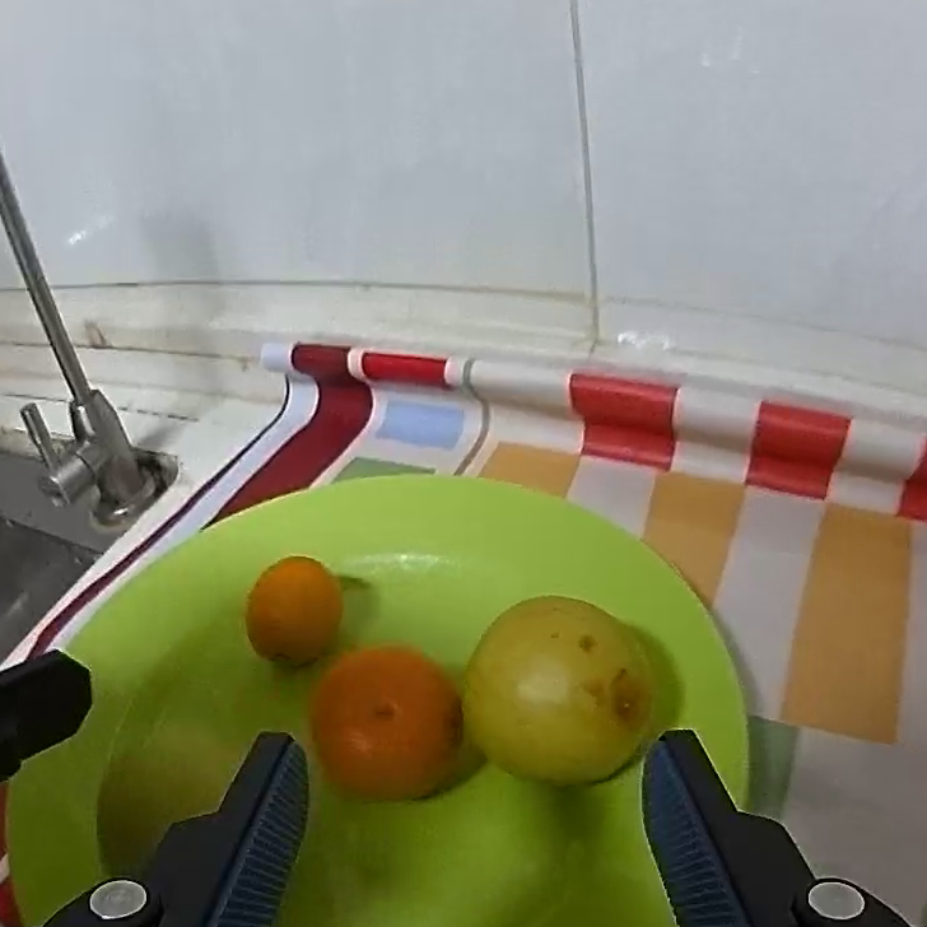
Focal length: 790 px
Sweeping your gaze from the left side of the picture, which of the small orange fruit at pixel (297, 601) or the yellow-green fruit at pixel (559, 686) would you notice earlier?
the small orange fruit
Suppose the small orange fruit at pixel (297, 601) and the yellow-green fruit at pixel (559, 686) swapped spots. In the image, which side of the small orange fruit at pixel (297, 601) would the yellow-green fruit at pixel (559, 686) then be on: left or right?
left
